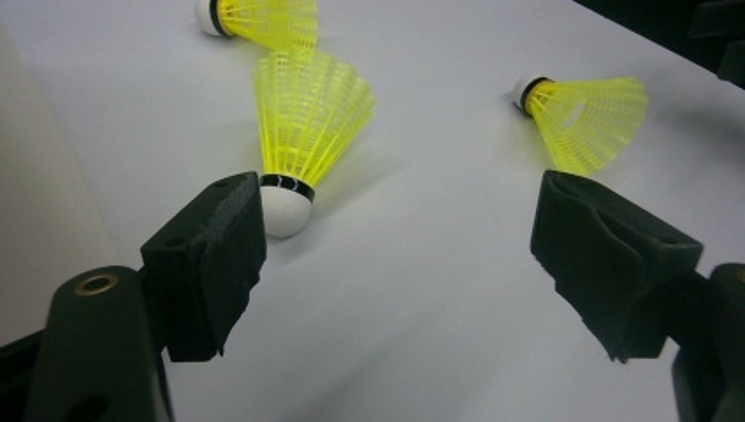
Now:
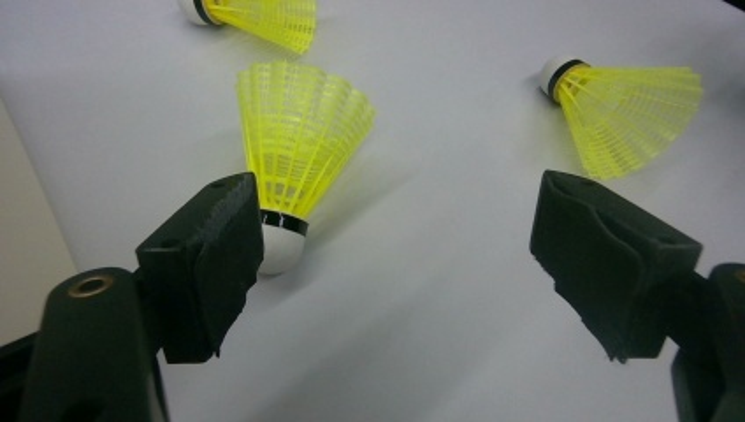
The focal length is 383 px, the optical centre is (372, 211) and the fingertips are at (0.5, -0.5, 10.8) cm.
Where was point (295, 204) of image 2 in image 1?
[305, 172]
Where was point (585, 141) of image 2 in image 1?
[555, 145]
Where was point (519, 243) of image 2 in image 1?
[507, 235]
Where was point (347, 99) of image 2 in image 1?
[353, 85]
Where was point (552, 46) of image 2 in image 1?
[522, 71]
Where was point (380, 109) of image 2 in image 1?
[379, 100]
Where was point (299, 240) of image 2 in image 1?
[307, 204]
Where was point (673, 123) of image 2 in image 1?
[626, 129]
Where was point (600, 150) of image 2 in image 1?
[567, 153]
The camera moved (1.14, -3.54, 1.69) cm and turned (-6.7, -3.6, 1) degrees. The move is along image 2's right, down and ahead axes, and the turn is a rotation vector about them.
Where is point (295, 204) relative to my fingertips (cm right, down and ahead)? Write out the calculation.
In image 1: (305, 172)
Lens distortion: small
Without the rotation = (305, 172) rotated by (6.7, 3.6, -1) degrees = (328, 128)
Disparity in y = 128 - 204 = -76 px
Pixels from centre = 128 - 211 = -83 px
Depth = (focal length * move down - pixels from centre * move ahead) / disparity = (383 * (-3.54) - (-83) * 1.69) / (-76) = (-1355.82 - (-140.27)) / (-76) = -1215.55 / (-76) = 16.0 cm
Right of the camera = (x - centre x) * depth / focal length = (295 - 372) * 16.0 / 383 = -3.2 cm
Down from the camera = (y - centre y) * depth / focal length = (204 - 211) * 16.0 / 383 = -0.3 cm
Offset = (right, down, depth) - fingertips = (-3.2, -0.3, 16.0) - (0.5, -0.5, 10.8) = (-3.7, 0.2, 5.2) cm
Between the fingers? no
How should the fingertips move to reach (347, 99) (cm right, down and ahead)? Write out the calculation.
In image 1: (353, 85)
Lens distortion: small
Without the rotation = (353, 85) rotated by (6.7, 3.6, -1) degrees = (374, 34)
Disparity in y = 34 - 99 = -65 px
Pixels from centre = 34 - 211 = -177 px
Depth = (focal length * move down - pixels from centre * move ahead) / disparity = (383 * (-3.54) - (-177) * 1.69) / (-65) = (-1355.82 - (-299.13)) / (-65) = -1056.69 / (-65) = 16.3 cm
Right of the camera = (x - centre x) * depth / focal length = (347 - 372) * 16.3 / 383 = -1.1 cm
Down from the camera = (y - centre y) * depth / focal length = (99 - 211) * 16.3 / 383 = -4.8 cm
Offset = (right, down, depth) - fingertips = (-1.1, -4.8, 16.3) - (0.5, -0.5, 10.8) = (-1.6, -4.3, 5.5) cm
Between the fingers? no
